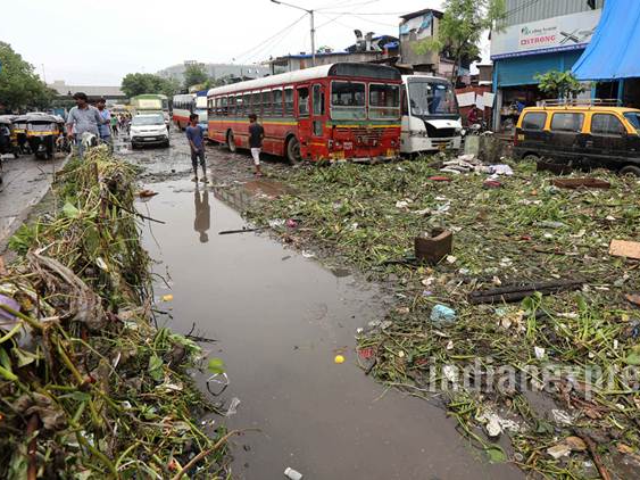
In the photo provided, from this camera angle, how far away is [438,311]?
434cm

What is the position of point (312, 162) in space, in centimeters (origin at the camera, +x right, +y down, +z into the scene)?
(-21, -226, 1339)

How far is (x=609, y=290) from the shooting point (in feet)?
15.1

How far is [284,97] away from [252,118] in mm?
1540

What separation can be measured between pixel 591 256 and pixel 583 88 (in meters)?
14.1

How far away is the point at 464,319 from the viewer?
4225 mm

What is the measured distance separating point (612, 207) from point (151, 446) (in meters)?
7.97

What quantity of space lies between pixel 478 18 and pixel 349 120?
1300cm

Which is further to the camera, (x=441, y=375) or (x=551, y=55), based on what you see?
(x=551, y=55)

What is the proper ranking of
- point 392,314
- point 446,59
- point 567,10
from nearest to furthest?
point 392,314 < point 567,10 < point 446,59

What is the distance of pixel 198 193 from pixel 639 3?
14.1 m

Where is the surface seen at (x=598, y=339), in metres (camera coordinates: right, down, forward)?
(2.29, 0.82, 3.64)

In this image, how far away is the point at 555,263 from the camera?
5482 millimetres

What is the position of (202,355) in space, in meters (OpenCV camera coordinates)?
(-0.98, 0.97, 3.96)

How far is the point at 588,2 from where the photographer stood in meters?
16.6

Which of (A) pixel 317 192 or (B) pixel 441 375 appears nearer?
(B) pixel 441 375

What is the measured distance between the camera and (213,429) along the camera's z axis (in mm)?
3070

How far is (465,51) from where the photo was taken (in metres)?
25.1

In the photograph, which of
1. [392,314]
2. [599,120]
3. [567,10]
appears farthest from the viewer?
[567,10]

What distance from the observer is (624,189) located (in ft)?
28.7

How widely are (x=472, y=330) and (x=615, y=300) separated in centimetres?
159

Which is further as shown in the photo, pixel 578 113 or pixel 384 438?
pixel 578 113

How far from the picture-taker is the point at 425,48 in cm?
2443
